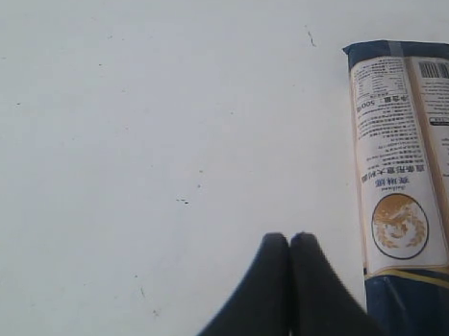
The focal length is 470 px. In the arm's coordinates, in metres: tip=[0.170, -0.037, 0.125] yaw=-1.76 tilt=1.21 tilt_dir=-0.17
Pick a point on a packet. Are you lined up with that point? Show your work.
Packet: pixel (428, 182)
Going straight down, the gripper lands: below the picture
Offset right in the picture ~ 0.081 m
Offset up in the picture ~ 0.129 m
Picture right, in the arm's axes = (cos(yaw), sin(yaw)) = (cos(-1.76), sin(-1.76)) = (-0.188, -0.982)
Picture up, in the arm's axes = (-sin(yaw), cos(yaw)) = (0.982, -0.188)
Move = offset right * picture right + offset up * picture up = 0.081 * (-0.188, -0.982) + 0.129 * (0.982, -0.188) = (0.111, -0.104) m
New position = tip + move = (0.170, -0.037) + (0.111, -0.104) = (0.281, -0.141) m
Length of the move = sqrt(0.111**2 + (-0.104)**2) = 0.152 m
Lined up (within 0.02 m)? 0.152 >= 0.02, so no
